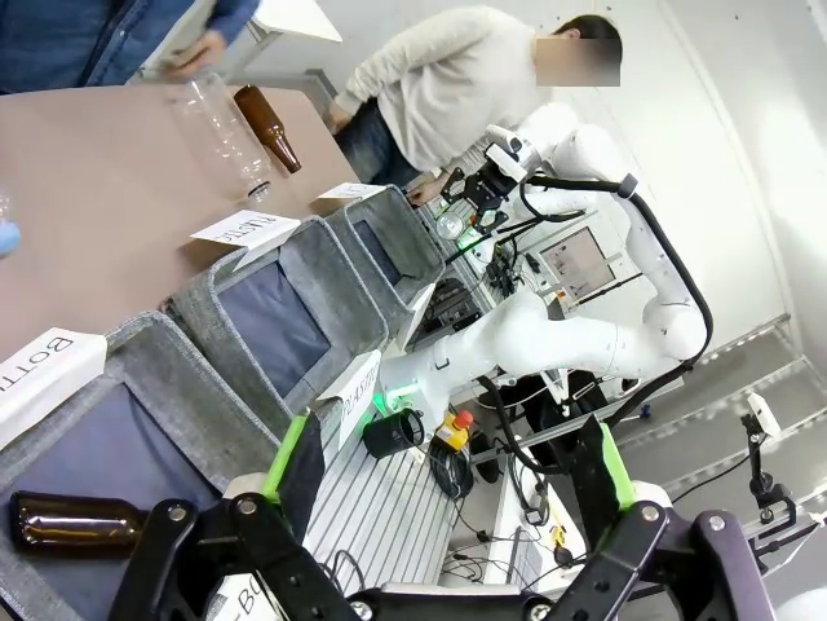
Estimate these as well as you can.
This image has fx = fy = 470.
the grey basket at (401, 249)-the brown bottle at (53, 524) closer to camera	the brown bottle
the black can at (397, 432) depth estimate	36.6 in
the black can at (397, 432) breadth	2.9 in
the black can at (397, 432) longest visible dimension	4.9 in
